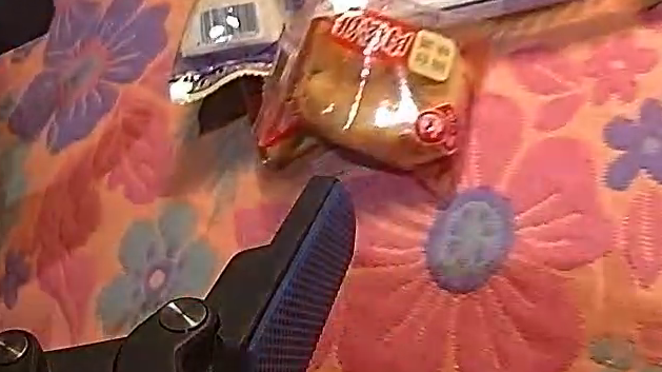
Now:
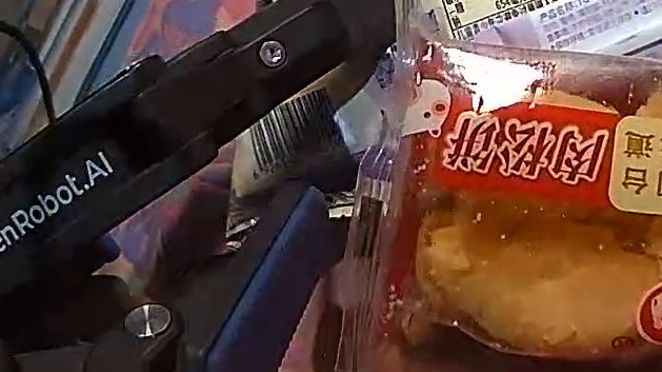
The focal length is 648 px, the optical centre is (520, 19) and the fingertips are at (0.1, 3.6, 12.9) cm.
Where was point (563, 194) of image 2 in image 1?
[386, 58]
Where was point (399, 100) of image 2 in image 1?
[307, 7]
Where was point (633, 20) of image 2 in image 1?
out of view
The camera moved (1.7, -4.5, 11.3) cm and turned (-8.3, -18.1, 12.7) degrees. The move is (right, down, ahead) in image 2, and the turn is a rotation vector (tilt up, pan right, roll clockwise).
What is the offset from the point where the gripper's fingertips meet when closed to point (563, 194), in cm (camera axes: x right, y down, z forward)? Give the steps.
Match in image 1: (386, 58)
Lens distortion: small
With the camera's turn undone = (386, 58) rotated by (8.3, 18.1, -12.7) degrees = (593, -30)
Shift in y = -30 - 194 = -224 px
Pixels from centre = -30 - 19 = -49 px
Depth = (focal length × move down - pixels from centre × move ahead) / shift = (648 × (-4.5) - (-49) × 11.3) / (-224) = (-2916 - (-553.7)) / (-224) = -2362.3 / (-224) = 10.5 cm
Right of the camera = (x - centre x) × depth / focal length = (563 - 520) × 10.5 / 648 = 0.7 cm
Down from the camera = (y - centre y) × depth / focal length = (194 - 19) × 10.5 / 648 = 2.8 cm
Offset = (right, down, depth) - fingertips = (0.7, 2.8, 10.5) - (0.1, 3.6, 12.9) = (0.6, -0.8, -2.4) cm
If I closed now, would that point be between the fingertips? maybe
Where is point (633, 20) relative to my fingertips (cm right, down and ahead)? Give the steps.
Match in image 1: out of view, so can't triangulate
Depth by eye ≈ 12.3 cm
Right of the camera = (x - centre x) × depth / focal length = (633 - 520) × 12.3 / 648 = 2.1 cm
Down from the camera = (y - centre y) × depth / focal length = (20 - 19) × 12.3 / 648 = 0.0 cm
Offset = (right, down, depth) - fingertips = (2.1, 0.0, 12.3) - (0.1, 3.6, 12.9) = (2.0, -3.6, -0.6) cm
If I closed now, would that point be between the fingertips? no
